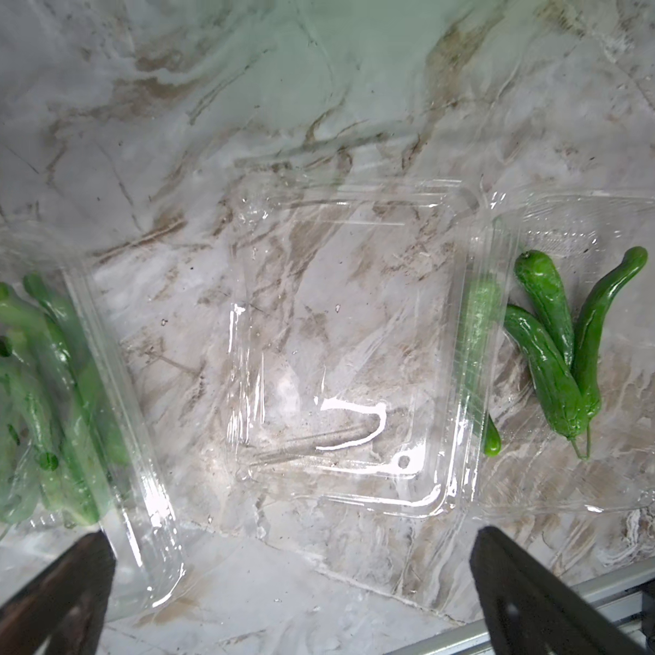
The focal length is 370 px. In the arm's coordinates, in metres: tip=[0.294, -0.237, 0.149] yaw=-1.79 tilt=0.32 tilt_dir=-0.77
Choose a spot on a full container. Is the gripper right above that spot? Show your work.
Full container: pixel (138, 453)
Going straight down, the gripper lands at: (256, 380)
Offset right in the image ≈ -0.073 m
Offset up in the image ≈ -0.041 m
Image right, in the arm's axes = (cos(yaw), sin(yaw)) = (cos(-1.79), sin(-1.79)) = (-0.217, -0.976)
Image up, in the arm's axes = (-sin(yaw), cos(yaw)) = (0.976, -0.217)
Move = offset right * image right + offset up * image up = -0.073 * (-0.217, -0.976) + (-0.041) * (0.976, -0.217) = (-0.024, 0.080) m
New position = tip + move = (0.294, -0.237) + (-0.024, 0.080) = (0.270, -0.157) m
Distance to move = sqrt((-0.024)^2 + 0.080^2) = 0.084 m
Lined up (within 0.02 m)? 0.084 >= 0.02, so no
